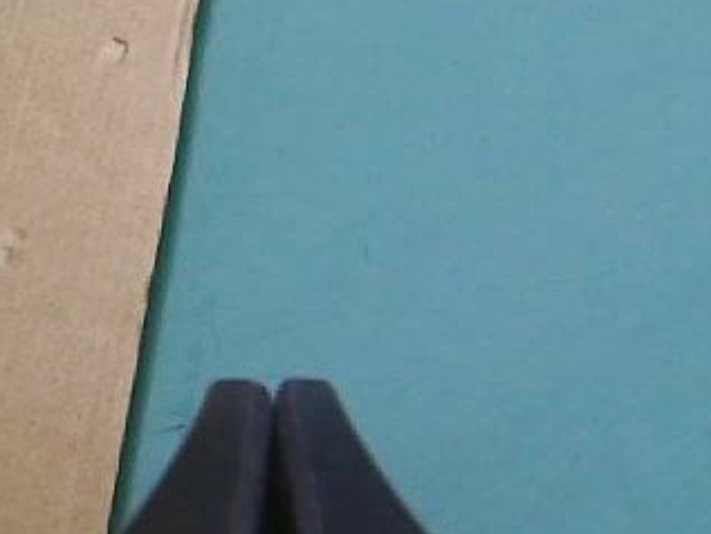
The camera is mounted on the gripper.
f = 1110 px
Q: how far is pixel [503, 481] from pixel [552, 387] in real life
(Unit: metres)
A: 0.029 metres
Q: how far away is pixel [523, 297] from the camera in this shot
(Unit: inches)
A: 12.5 inches
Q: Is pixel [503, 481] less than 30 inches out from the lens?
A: Yes
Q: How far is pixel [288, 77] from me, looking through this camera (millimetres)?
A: 336 millimetres
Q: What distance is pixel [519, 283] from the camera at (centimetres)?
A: 31.7 centimetres
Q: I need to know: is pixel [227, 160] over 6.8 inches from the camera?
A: Yes
